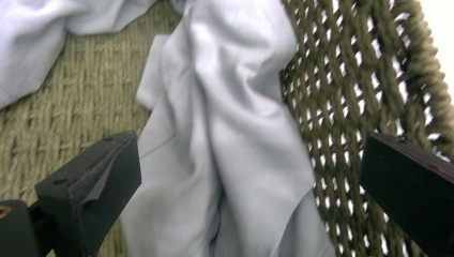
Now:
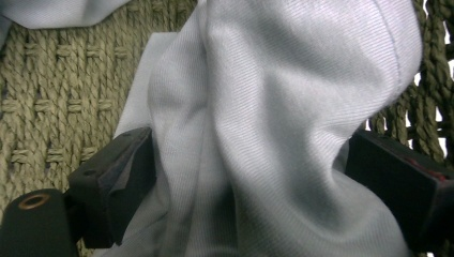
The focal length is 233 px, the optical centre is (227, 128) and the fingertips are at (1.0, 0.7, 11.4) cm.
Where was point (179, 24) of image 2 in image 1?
[171, 30]
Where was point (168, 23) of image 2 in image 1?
[164, 29]
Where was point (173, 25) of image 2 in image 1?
[167, 30]
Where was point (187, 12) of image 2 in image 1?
[176, 22]
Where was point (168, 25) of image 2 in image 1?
[164, 31]
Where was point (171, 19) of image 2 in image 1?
[166, 27]
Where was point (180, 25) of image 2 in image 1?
[172, 30]
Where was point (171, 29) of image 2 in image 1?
[166, 33]
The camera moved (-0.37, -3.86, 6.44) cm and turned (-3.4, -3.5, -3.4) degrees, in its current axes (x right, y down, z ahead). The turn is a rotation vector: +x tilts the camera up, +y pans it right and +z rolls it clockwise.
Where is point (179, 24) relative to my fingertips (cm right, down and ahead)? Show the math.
In image 1: (171, 30)
Lens distortion: small
With the camera's turn undone = (171, 30) rotated by (3.4, 3.5, 3.4) degrees = (191, 12)
Disparity in x = 191 - 179 = 12 px
Pixels from centre = 191 - 227 = -36 px
Depth = (focal length * move right - pixels from centre * move ahead) / disparity = (233 * (-0.37) - (-36) * 6.44) / 12 = (-86.21 - (-231.84)) / 12 = 145.63 / 12 = 12.1 cm
Right of the camera = (x - centre x) * depth / focal length = (179 - 227) * 12.1 / 233 = -2.5 cm
Down from the camera = (y - centre y) * depth / focal length = (24 - 128) * 12.1 / 233 = -5.4 cm
Offset = (right, down, depth) - fingertips = (-2.5, -5.4, 12.1) - (1.0, 0.7, 11.4) = (-3.5, -6.1, 0.7) cm
Between the fingers? no
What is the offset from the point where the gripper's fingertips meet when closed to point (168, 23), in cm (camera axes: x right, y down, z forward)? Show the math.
In image 1: (164, 29)
Lens distortion: small
With the camera's turn undone = (164, 29) rotated by (3.4, 3.5, 3.4) degrees = (184, 11)
Disparity in x = 184 - 168 = 16 px
Pixels from centre = 184 - 227 = -43 px
Depth = (focal length * move right - pixels from centre * move ahead) / disparity = (233 * (-0.37) - (-43) * 6.44) / 16 = (-86.21 - (-276.92)) / 16 = 190.71 / 16 = 11.9 cm
Right of the camera = (x - centre x) * depth / focal length = (168 - 227) * 11.9 / 233 = -3.0 cm
Down from the camera = (y - centre y) * depth / focal length = (23 - 128) * 11.9 / 233 = -5.4 cm
Offset = (right, down, depth) - fingertips = (-3.0, -5.4, 11.9) - (1.0, 0.7, 11.4) = (-4.0, -6.1, 0.5) cm
Between the fingers? no
